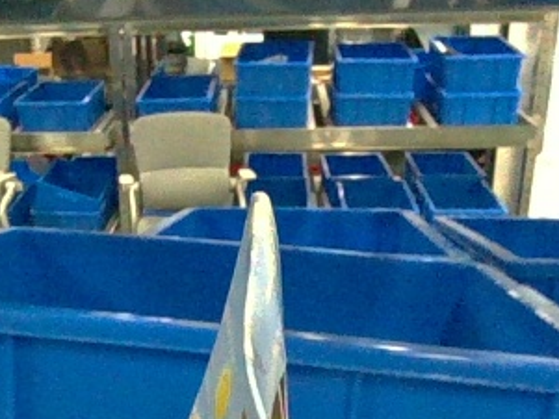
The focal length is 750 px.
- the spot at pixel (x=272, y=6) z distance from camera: 107 centimeters
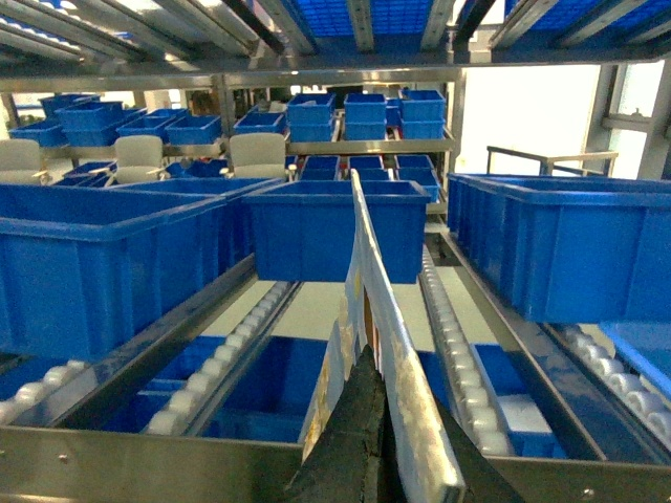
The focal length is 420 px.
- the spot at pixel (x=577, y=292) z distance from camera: 54 centimeters
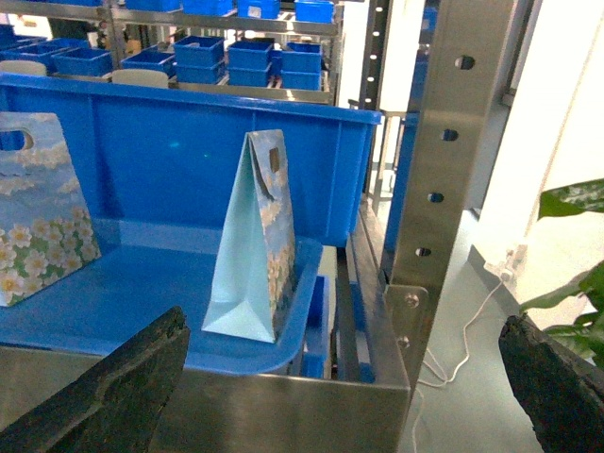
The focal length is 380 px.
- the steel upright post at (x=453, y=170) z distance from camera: 29 centimeters
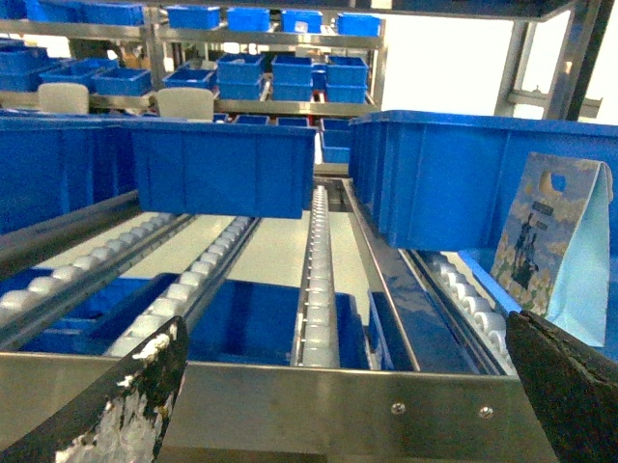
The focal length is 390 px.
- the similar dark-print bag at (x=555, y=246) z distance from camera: 32 centimeters
